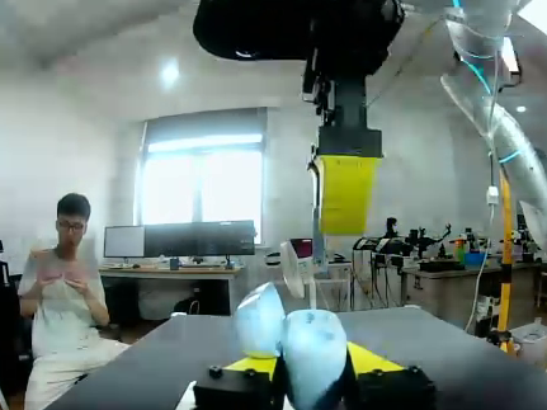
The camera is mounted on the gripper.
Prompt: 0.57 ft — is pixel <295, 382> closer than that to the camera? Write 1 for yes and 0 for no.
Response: 1

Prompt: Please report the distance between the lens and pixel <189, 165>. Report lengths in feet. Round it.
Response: 10 ft from the camera.

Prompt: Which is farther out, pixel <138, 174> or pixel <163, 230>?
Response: pixel <138, 174>

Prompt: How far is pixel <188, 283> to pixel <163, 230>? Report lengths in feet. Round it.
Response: Straight line: 2 ft.

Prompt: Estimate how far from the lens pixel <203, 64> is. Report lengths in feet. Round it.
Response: 7 ft, roughly.

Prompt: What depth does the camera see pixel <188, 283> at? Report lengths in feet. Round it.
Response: Roughly 8 ft.

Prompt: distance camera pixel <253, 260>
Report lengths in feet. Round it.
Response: 9 ft or so.

